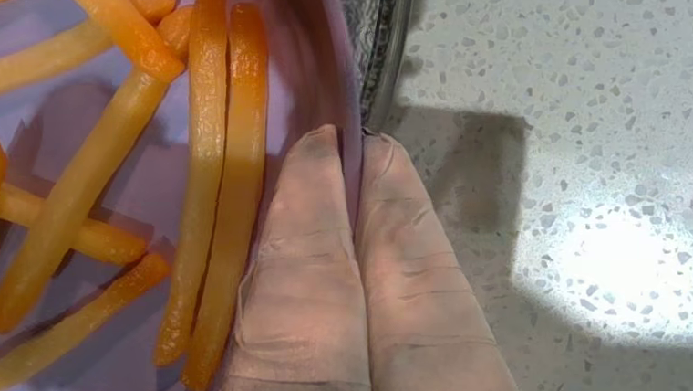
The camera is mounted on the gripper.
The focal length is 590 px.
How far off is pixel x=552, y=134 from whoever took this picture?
It's roughly 18.2 centimetres from the lens.
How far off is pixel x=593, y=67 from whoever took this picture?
It's roughly 17.9 centimetres from the lens.
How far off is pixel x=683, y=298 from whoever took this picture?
It's roughly 18.1 centimetres from the lens.
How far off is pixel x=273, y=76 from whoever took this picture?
It's roughly 14.0 centimetres from the lens.
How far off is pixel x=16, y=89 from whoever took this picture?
It's roughly 16.2 centimetres from the lens.
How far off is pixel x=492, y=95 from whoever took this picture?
It's roughly 18.3 centimetres from the lens.
